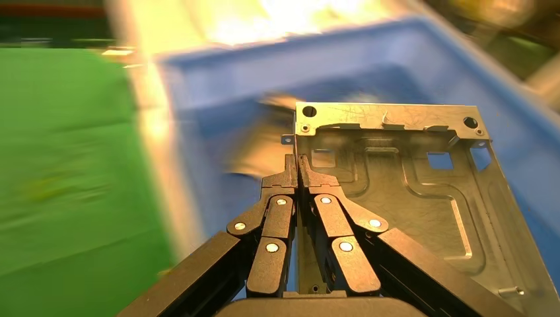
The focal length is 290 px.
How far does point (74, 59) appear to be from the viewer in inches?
28.02

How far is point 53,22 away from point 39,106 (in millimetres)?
1975

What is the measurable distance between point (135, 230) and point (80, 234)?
0.08 metres

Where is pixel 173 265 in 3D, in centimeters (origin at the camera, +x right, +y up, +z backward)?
(-18.6, -17.8, -49.0)

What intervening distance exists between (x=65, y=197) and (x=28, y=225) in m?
0.07

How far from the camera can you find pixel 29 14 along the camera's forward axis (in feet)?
6.38

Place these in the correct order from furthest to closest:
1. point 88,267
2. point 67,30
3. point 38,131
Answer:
point 67,30
point 38,131
point 88,267

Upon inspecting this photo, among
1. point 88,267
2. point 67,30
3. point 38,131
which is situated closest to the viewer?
point 88,267

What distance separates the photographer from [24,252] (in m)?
0.44

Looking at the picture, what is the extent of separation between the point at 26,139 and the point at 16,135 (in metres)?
0.02

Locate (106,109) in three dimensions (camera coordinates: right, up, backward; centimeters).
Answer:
(-39.6, 11.7, -64.6)

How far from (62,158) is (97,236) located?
18.3 cm

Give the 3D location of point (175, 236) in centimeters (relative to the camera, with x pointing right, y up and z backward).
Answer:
(-19.2, -13.6, -52.1)

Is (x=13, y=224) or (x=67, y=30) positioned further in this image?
(x=67, y=30)

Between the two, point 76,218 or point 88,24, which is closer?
point 76,218

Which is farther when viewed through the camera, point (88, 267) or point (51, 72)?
point (51, 72)

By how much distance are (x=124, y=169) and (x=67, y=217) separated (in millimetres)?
127

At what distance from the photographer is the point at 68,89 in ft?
2.13

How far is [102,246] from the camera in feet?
1.57

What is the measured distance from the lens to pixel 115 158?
22.84 inches

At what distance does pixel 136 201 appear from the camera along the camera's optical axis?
21.26 inches

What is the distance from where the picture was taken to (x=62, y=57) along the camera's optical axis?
0.70 metres

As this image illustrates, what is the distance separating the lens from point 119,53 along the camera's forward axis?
76.8 centimetres
